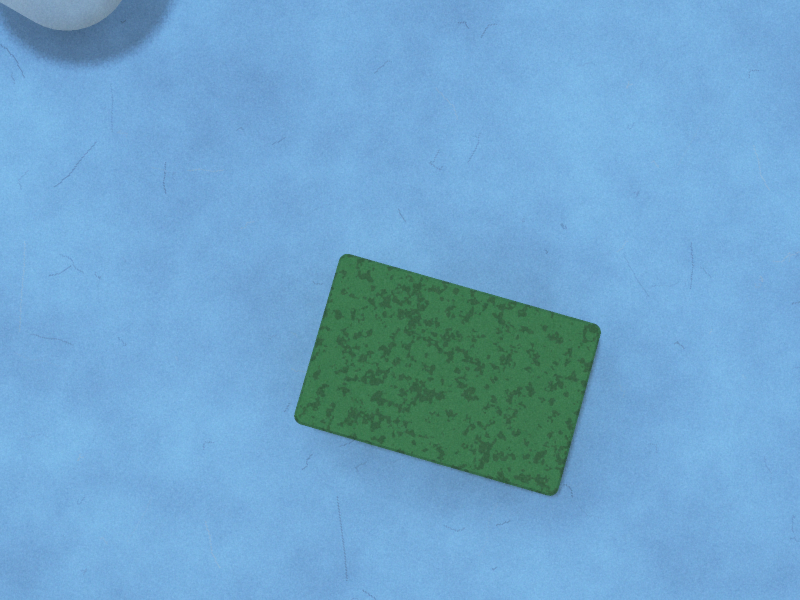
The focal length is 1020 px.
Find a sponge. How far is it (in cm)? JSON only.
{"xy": [448, 374], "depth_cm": 38.4}
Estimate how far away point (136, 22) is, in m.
0.43
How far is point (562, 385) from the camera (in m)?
0.38
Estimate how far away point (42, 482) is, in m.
0.41
